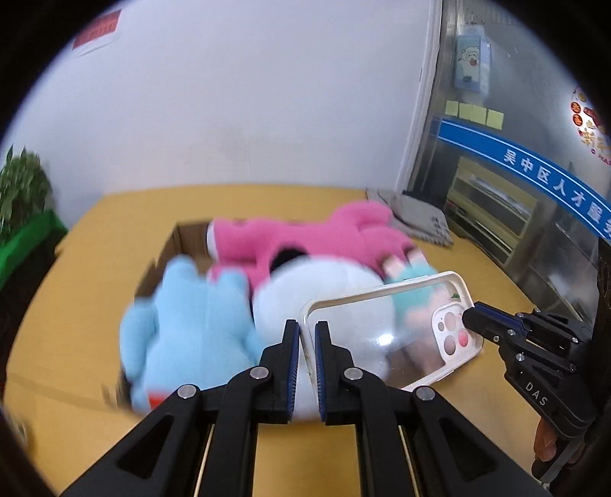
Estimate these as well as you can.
Along the viewing direction, how far away is the blue plush near (190,324)? In centimeters, please. Number only.
Answer:
20.2
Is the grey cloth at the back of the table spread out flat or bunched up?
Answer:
Bunched up
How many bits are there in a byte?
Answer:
Eight
Work out how far the open cardboard box near (183,237) is from the camera's viewpoint. In centimeters, please. Number only.
Answer:
39.2
what depth is the spot at pixel (195,275) at
In centimeters, please. Number only.
Answer:
25.3
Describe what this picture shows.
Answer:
A black gripper holds a clear phone case with a pale rim in front of a box of colourful soft toys on a yellow table, with another gripper at the right.
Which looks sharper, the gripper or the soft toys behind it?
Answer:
The gripper
